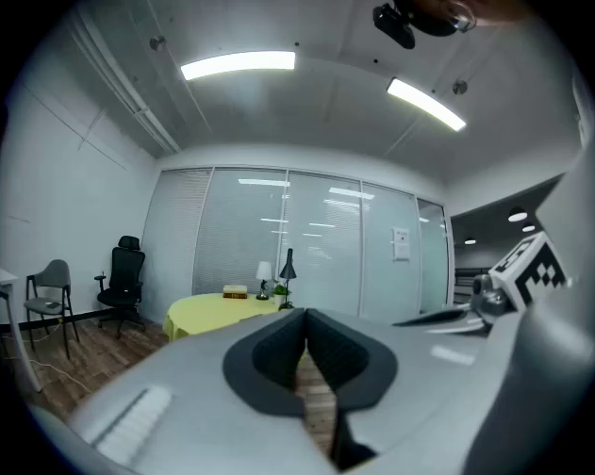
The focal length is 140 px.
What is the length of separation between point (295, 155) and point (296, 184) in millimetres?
510

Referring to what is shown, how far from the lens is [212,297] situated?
1.15 meters

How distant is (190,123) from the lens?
187.1 cm

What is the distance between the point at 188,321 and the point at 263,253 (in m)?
1.14

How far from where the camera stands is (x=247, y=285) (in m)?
1.61

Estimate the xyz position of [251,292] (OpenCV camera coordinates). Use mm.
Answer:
(-556, 662, 1601)

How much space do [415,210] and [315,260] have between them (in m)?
1.96

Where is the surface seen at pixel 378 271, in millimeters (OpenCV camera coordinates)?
(1114, 476, 1765)

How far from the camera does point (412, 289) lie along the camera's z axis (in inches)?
69.58

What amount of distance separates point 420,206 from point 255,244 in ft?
9.18

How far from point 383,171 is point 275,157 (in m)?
1.77

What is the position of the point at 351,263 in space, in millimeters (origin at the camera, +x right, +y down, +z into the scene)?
(696, 338, 1755)

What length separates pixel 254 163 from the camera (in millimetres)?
1887

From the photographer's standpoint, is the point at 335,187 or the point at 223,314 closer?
the point at 223,314

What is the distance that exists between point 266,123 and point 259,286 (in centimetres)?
254.9

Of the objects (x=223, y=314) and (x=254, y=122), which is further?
(x=254, y=122)

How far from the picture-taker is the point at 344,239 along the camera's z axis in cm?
180.1

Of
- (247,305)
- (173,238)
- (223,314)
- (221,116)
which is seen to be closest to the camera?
(223,314)

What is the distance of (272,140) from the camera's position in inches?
77.59

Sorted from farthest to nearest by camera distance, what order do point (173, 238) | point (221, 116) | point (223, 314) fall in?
point (221, 116) → point (173, 238) → point (223, 314)

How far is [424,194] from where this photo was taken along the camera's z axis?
208.1cm

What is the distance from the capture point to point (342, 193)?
6.292ft
